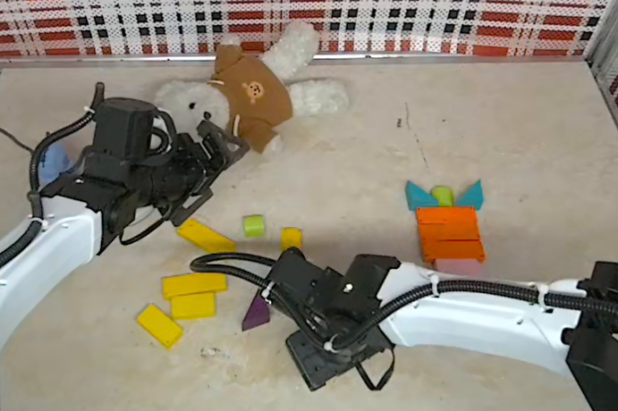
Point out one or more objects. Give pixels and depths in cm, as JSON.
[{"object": "teal triangle block", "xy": [417, 198], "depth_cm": 102.5}, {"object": "yellow short block", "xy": [185, 306], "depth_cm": 91.5}, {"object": "yellow small block", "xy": [161, 326], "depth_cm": 90.6}]
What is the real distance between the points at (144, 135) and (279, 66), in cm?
45.2
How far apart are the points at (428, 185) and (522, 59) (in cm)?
39.0
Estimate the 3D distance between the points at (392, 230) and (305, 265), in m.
0.332
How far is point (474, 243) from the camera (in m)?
0.981
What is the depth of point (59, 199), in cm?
62.9
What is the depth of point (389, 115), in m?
1.155
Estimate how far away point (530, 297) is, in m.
0.512
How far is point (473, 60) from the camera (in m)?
1.274
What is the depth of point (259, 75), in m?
1.107
